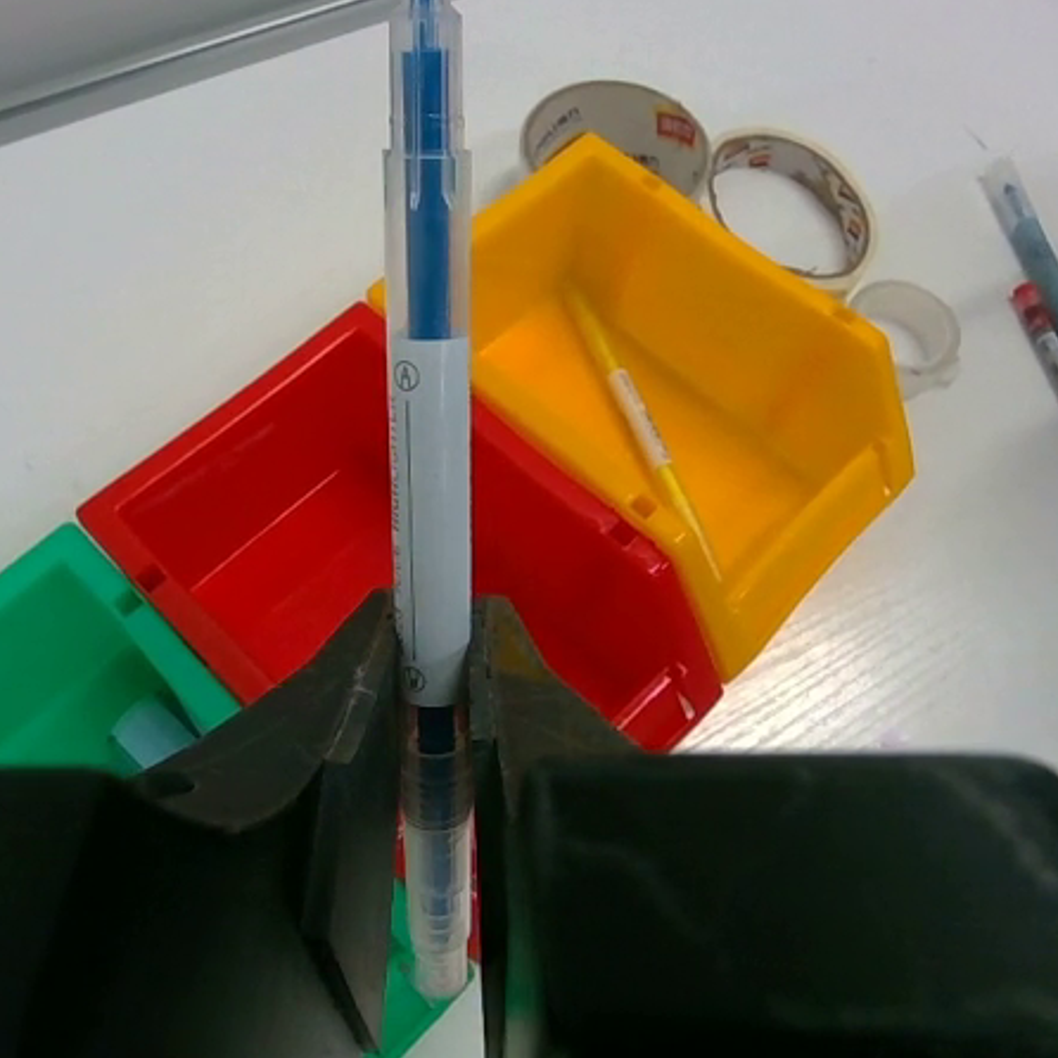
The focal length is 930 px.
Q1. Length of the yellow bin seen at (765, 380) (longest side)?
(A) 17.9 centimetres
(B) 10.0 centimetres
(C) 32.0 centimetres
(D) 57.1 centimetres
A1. A

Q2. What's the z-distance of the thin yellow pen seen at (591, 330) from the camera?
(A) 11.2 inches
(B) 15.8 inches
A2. B

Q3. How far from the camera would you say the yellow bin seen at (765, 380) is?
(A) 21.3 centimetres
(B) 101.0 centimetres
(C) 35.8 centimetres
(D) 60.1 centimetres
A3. C

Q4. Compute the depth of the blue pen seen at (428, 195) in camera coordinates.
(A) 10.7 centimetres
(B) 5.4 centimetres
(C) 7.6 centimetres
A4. A

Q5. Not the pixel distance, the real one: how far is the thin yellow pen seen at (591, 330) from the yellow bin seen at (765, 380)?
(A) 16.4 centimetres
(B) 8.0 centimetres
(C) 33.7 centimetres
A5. B

